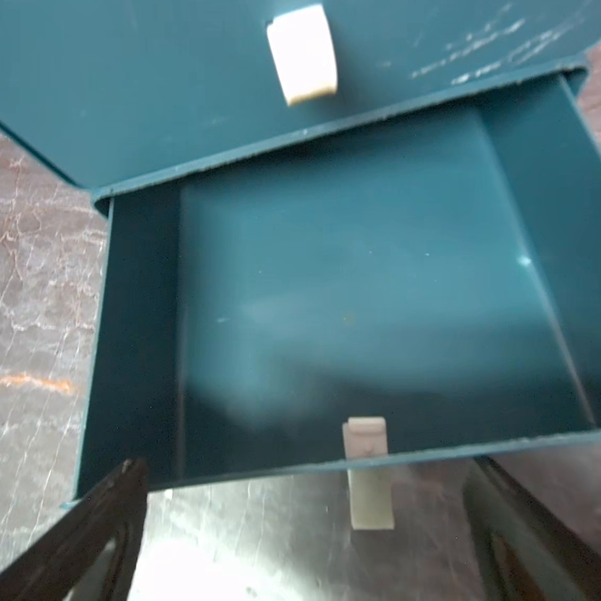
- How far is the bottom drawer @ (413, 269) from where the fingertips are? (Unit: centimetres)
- 10.8 centimetres
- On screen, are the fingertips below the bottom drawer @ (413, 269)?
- yes
